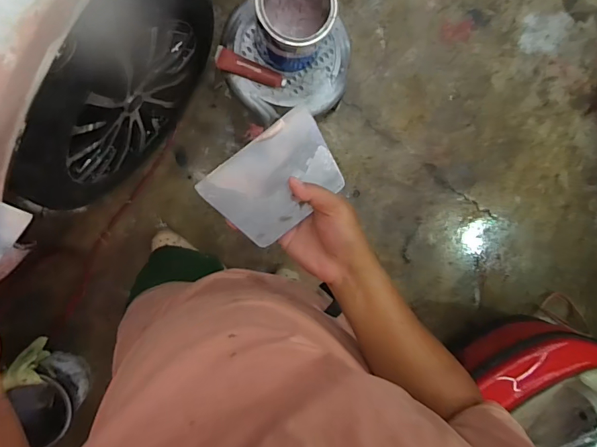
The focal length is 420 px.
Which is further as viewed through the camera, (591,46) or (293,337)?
(591,46)

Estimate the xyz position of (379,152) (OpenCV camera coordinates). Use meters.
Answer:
(0.299, -0.263, 1.527)

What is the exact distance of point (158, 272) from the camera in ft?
3.235

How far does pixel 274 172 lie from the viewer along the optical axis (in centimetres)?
45.1

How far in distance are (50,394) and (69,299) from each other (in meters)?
0.296

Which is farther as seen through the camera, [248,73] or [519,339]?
[519,339]

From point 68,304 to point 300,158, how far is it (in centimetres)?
130.9

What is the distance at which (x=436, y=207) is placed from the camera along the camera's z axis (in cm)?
151.7

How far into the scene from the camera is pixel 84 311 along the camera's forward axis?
1474mm

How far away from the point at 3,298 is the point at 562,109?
2.068 metres

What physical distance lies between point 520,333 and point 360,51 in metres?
1.186

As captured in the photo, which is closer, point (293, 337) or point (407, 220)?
point (293, 337)

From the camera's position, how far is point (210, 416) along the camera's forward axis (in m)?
0.340

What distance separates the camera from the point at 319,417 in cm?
31.1

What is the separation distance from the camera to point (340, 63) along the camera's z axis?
3.460 ft

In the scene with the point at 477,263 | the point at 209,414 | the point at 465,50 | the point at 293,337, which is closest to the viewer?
the point at 209,414

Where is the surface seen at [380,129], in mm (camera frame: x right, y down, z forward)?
(296, -338, 1495)

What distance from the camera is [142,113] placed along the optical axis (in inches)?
46.56

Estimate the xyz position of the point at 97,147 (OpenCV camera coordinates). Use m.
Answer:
(-0.508, -0.191, 1.069)

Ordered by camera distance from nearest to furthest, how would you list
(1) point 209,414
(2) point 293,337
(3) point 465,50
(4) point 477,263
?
1. (1) point 209,414
2. (2) point 293,337
3. (3) point 465,50
4. (4) point 477,263

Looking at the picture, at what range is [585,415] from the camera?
114.8 cm

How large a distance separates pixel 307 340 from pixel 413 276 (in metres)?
1.244

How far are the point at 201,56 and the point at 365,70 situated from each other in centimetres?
57.7
